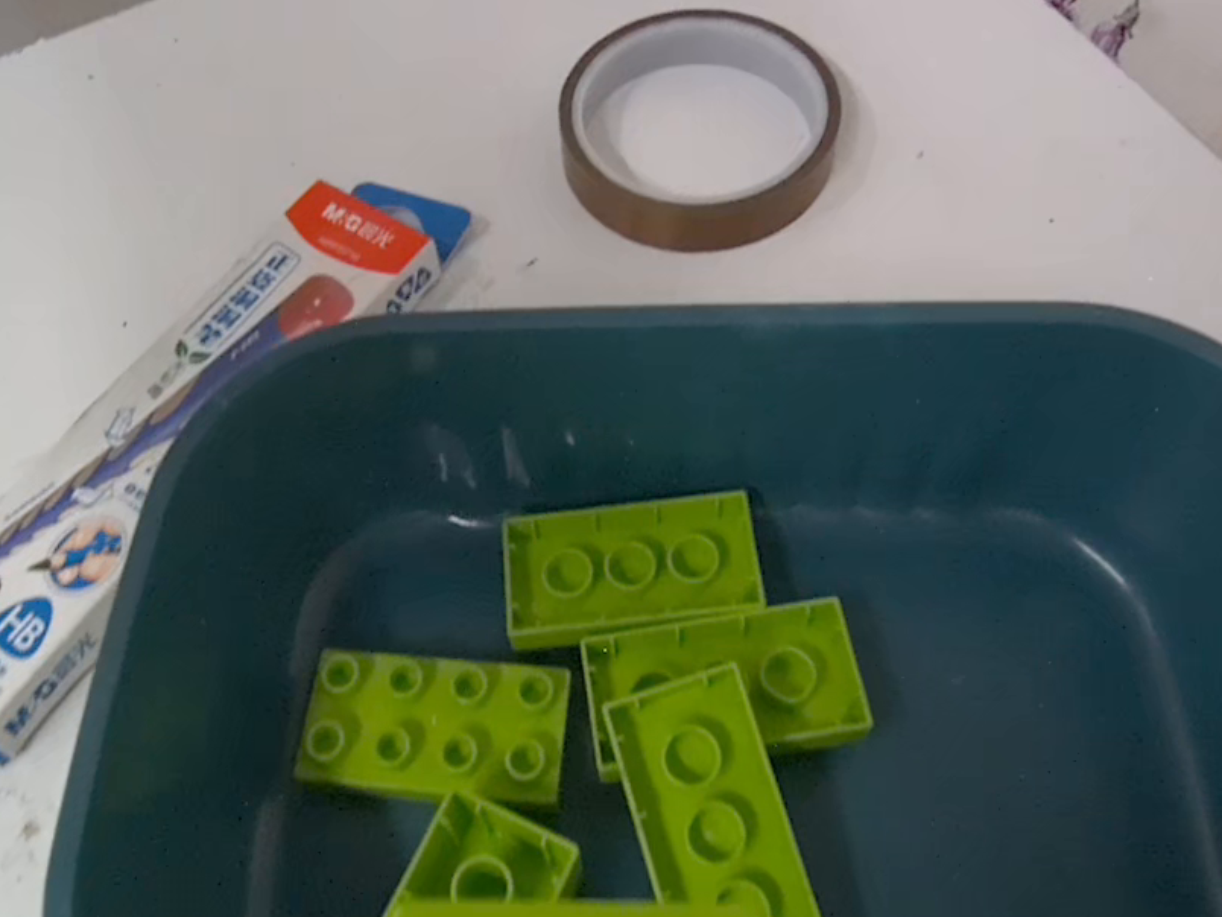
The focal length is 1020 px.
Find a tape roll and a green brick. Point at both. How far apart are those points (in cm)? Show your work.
Tape roll: pixel (683, 40), depth: about 35.8 cm
Green brick: pixel (661, 558), depth: about 26.2 cm
Offset in the image plane: about 17.0 cm
Depth offset = 35.8 - 26.2 = 9.6 cm
Distance = sqrt(offset in the image plane^2 + depth offset^2) = sqrt(17.0^2 + 9.6^2) = 19.5 cm
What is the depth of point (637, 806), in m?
0.23
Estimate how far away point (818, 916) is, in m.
0.21
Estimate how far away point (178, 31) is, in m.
0.40
